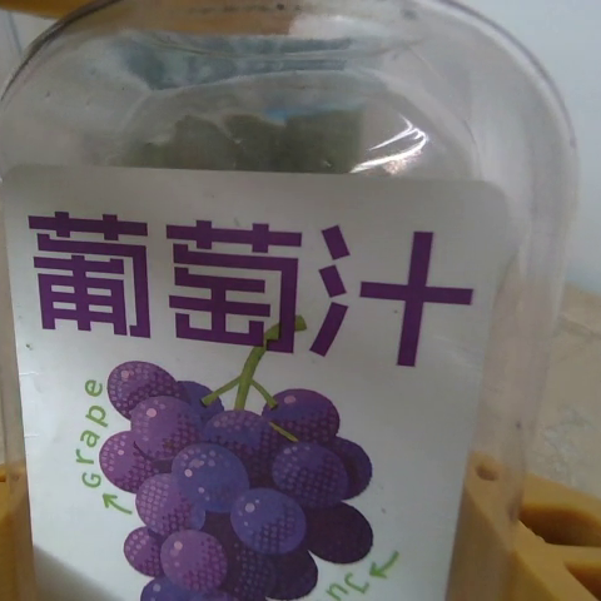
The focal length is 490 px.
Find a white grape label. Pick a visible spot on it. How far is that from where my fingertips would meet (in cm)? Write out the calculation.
Where the fingertips would meet: at (244, 475), depth ≈ 9.4 cm
White grape label: at (251, 349), depth ≈ 5.4 cm
Ahead = object depth - fingertip depth = 5.4 - 9.4 = -4.0 cm
Right of the fingertips ≈ 0.0 cm
Down from the fingertips ≈ -2.8 cm
Total distance = sqrt(ahead^2 + right^2 + down^2) = sqrt((-4.0)^2 + 0.0^2 + (-2.8)^2) = 4.9 cm
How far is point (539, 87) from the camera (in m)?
0.50
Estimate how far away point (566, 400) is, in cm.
45.0
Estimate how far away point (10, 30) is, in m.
0.67
